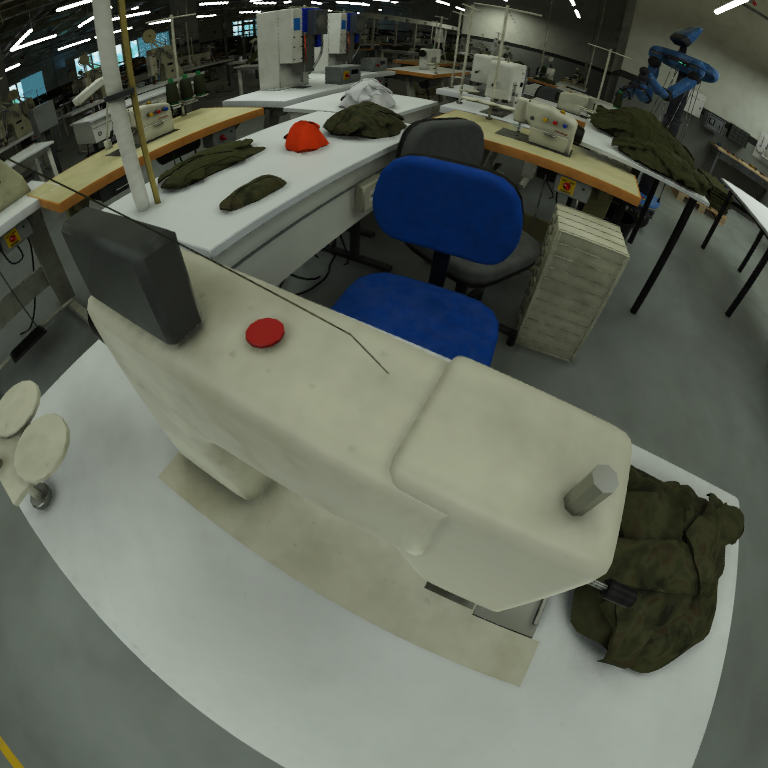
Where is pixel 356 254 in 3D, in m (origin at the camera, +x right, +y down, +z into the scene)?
(-0.145, -0.683, 1.951)

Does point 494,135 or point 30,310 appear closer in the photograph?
point 494,135

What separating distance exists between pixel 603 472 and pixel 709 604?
425 mm

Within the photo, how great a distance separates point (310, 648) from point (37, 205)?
1902 mm

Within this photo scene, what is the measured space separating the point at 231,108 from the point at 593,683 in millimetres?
2598

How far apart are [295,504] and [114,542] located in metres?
0.239

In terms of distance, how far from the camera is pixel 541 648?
1.055 ft

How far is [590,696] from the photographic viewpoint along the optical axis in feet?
0.919

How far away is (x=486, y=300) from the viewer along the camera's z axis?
1850 mm

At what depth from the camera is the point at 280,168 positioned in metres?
1.011

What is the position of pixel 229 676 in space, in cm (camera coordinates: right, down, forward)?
(-15.7, 29.6, 28.9)

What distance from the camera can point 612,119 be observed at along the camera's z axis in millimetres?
1631

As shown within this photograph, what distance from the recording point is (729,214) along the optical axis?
3.989 m

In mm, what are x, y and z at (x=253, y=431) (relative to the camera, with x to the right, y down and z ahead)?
(-71, 26, 200)

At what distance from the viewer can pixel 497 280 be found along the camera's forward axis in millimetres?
1232

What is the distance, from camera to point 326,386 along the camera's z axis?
0.656ft

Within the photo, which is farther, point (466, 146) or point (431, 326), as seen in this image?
point (466, 146)

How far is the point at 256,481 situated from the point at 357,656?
0.709ft

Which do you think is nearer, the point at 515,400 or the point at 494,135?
the point at 515,400

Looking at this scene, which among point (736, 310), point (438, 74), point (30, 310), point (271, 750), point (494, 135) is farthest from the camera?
point (438, 74)

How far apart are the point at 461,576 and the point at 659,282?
285.8cm

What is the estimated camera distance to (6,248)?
39.56 inches

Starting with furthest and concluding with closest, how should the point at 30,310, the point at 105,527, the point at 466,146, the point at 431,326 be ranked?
the point at 30,310
the point at 466,146
the point at 431,326
the point at 105,527
